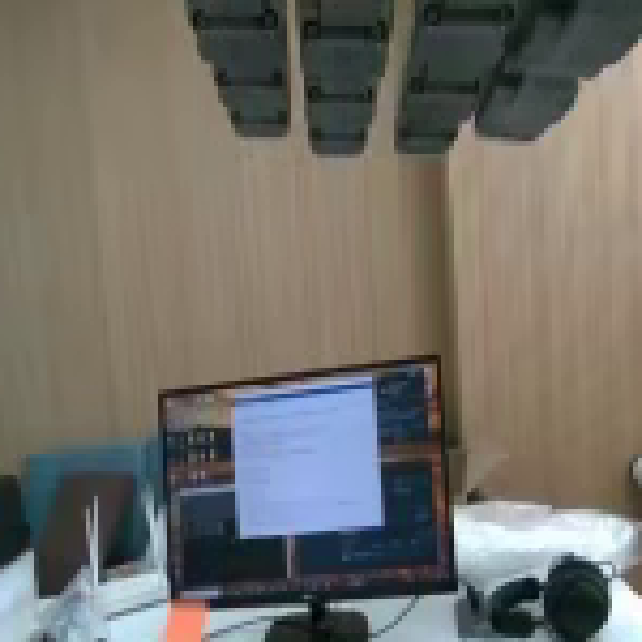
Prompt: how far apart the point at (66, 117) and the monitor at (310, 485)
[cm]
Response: 226.6

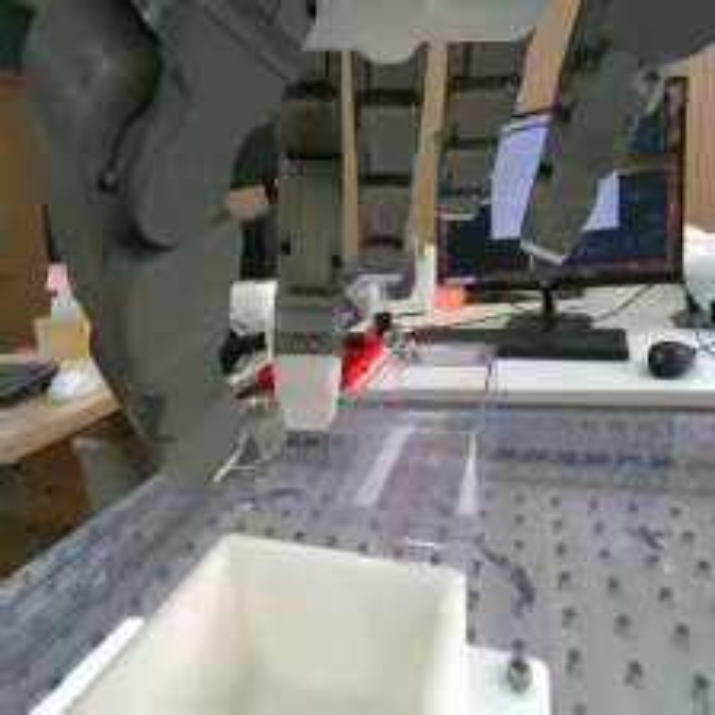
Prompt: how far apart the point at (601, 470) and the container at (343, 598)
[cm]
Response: 25.6

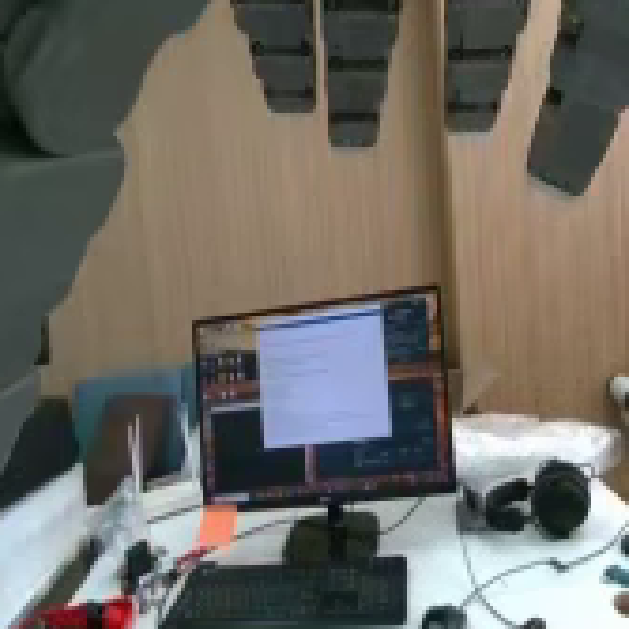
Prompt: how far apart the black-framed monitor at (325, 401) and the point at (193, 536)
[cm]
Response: 43.7

